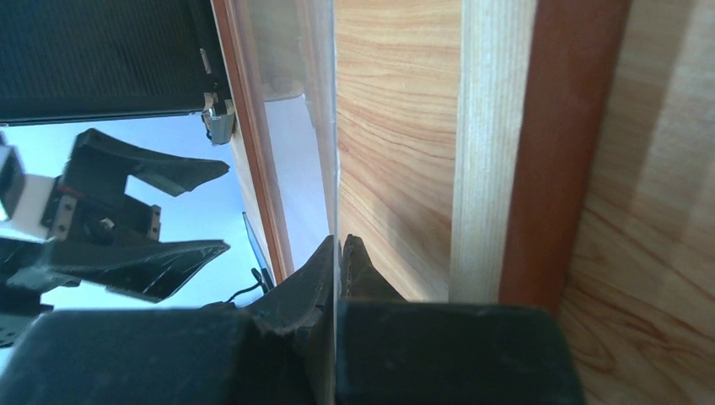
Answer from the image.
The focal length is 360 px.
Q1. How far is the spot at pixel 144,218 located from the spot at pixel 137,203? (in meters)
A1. roughly 0.016m

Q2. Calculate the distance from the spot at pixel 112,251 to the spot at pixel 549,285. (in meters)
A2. roughly 0.303m

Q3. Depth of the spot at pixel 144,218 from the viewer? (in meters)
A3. roughly 0.355m

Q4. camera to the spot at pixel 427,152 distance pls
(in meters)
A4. roughly 0.110m

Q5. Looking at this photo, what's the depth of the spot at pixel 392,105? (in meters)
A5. roughly 0.122m

